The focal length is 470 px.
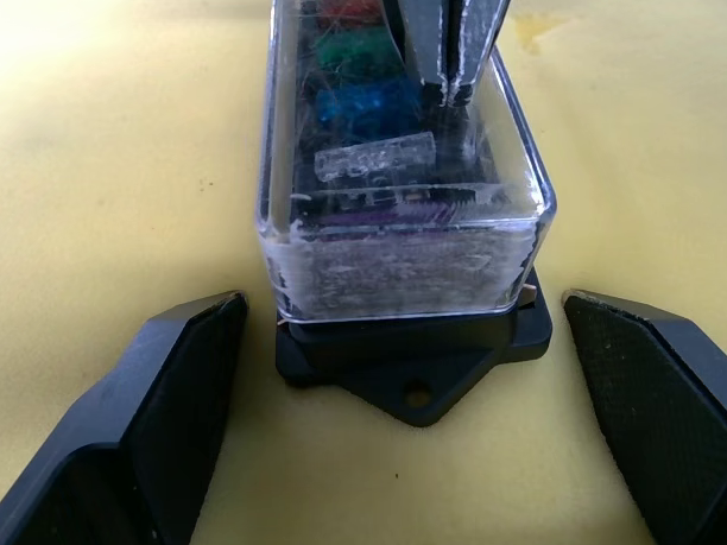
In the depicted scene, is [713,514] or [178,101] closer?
[713,514]

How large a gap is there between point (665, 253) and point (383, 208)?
0.080 m

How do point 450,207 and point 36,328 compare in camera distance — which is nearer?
point 450,207

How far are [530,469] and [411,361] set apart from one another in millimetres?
29

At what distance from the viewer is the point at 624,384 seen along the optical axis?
0.077 m

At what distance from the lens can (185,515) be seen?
69mm

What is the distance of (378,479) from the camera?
84mm

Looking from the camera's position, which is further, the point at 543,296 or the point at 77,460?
the point at 543,296

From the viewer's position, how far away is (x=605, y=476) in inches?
3.29

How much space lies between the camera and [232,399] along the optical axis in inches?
3.60

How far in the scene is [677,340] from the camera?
6.9cm

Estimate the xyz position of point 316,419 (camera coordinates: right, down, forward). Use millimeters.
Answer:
(-9, 28, 90)

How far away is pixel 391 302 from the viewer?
78 millimetres

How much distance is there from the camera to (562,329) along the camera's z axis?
10.0cm

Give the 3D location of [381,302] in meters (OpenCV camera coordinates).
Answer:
(0.003, 0.005, 0.078)

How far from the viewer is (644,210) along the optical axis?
117 mm

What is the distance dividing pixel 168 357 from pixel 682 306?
0.105 meters

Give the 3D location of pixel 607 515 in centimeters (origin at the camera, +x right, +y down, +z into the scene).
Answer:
(4.2, 4.2, 8.0)

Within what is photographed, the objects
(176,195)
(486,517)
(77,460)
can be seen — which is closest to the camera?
(77,460)

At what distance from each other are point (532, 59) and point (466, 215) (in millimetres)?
122

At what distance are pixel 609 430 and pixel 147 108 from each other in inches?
5.94

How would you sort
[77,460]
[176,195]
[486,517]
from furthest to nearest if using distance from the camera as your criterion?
[176,195] > [486,517] > [77,460]

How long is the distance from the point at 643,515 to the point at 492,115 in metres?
0.069
